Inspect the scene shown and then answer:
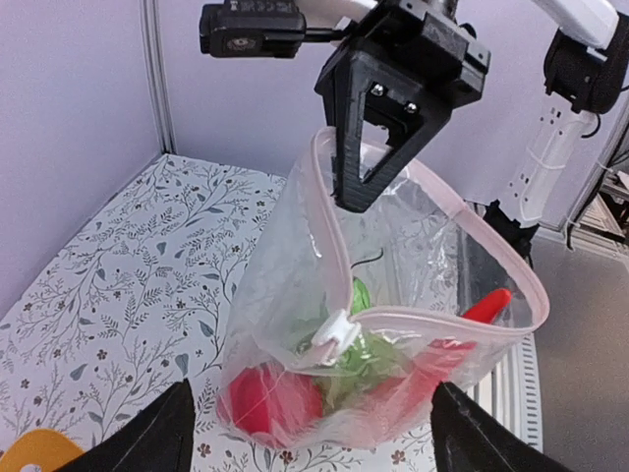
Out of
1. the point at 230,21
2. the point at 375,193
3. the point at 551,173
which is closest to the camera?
the point at 230,21

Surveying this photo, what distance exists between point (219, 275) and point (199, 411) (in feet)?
0.717

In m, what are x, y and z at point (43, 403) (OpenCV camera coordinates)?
(-0.367, 0.235, 0.315)

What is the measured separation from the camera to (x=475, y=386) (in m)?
0.394

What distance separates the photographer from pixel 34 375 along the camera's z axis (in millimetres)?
340

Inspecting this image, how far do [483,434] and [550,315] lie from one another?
581mm

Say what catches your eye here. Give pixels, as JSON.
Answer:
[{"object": "bag", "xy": [393, 265]}, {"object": "pinkish zipper", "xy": [448, 319]}, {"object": "white slider", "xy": [335, 333]}]

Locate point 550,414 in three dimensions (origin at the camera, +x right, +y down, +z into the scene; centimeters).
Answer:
(34.7, 26.5, 35.0)

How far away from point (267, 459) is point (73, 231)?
55.8cm

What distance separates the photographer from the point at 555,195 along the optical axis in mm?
609

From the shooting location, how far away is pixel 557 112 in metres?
0.316

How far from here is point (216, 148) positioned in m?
0.786

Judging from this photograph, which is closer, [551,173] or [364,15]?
[364,15]

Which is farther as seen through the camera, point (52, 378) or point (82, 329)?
point (82, 329)

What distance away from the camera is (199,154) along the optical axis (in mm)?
811

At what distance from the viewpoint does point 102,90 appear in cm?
54.8

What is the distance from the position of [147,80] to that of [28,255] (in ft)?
1.539

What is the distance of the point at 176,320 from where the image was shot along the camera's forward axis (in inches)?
17.52
